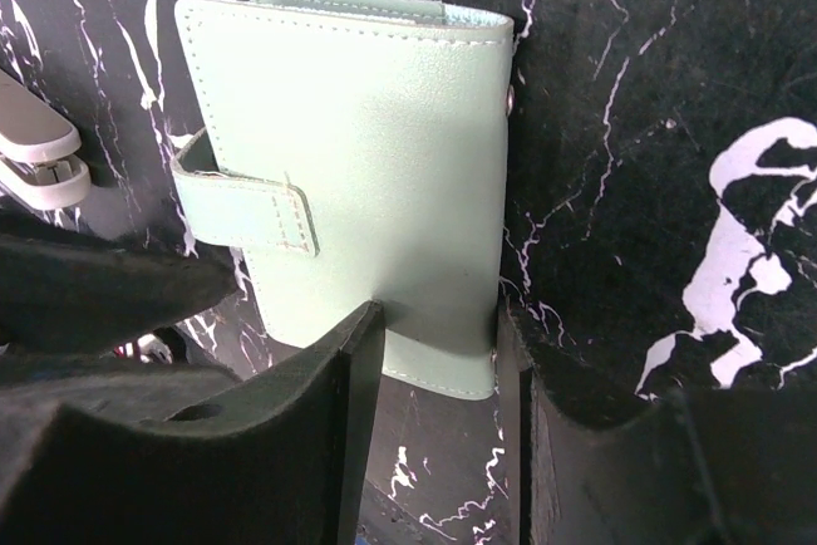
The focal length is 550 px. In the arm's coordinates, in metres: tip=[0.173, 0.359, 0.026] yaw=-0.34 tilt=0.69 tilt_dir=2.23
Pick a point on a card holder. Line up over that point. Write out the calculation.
Card holder: pixel (341, 171)
Going straight down, the gripper lands at: (437, 313)
Offset right in the image ≈ -0.016 m
Offset up in the image ≈ 0.042 m
Image right, in the arm's axes = (cos(yaw), sin(yaw)) = (cos(-0.34), sin(-0.34)) = (0.943, -0.333)
Image up, in the arm's axes = (-sin(yaw), cos(yaw)) = (0.333, 0.943)
Move = offset right · image right + offset up · image up = -0.016 · (0.943, -0.333) + 0.042 · (0.333, 0.943) = (-0.001, 0.045) m
New position = tip + move = (0.173, 0.359) + (-0.001, 0.045) = (0.172, 0.404) m
Length of the move = √((-0.001)² + 0.045²) = 0.045 m
Lined up before the move (within 0.02 m)? 0.045 ≥ 0.02, so no
